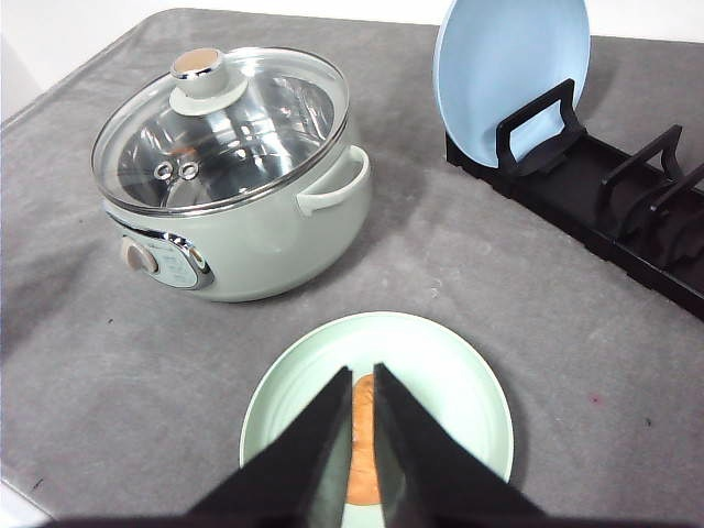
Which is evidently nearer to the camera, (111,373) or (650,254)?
(650,254)

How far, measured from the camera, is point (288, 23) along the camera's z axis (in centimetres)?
87.4

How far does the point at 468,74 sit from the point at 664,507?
39.5 centimetres

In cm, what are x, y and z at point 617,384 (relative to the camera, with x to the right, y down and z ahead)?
(19.6, 9.4, 38.4)

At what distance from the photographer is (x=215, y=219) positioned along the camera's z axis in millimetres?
383

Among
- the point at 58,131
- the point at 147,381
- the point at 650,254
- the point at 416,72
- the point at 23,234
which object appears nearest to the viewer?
the point at 650,254

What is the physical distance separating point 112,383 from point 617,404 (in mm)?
427

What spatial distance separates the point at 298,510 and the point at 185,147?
51.8cm

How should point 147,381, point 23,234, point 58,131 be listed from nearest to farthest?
point 147,381 < point 23,234 < point 58,131

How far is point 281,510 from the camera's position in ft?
0.218

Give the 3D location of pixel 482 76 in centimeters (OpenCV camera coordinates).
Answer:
(12.2, -18.8, 50.3)

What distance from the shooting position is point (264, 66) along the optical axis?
517mm

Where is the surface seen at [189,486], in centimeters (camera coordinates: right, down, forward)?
(-13.2, 17.3, 38.6)

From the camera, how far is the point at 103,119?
0.764 metres

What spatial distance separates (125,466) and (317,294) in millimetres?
215

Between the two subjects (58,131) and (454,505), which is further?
(58,131)

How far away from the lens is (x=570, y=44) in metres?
0.528

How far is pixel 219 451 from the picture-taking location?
40.0 cm

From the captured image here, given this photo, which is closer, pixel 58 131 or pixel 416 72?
pixel 416 72

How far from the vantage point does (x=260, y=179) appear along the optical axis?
558mm

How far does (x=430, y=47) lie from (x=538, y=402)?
0.561 m

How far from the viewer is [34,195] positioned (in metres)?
0.667

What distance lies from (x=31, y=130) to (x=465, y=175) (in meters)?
0.679
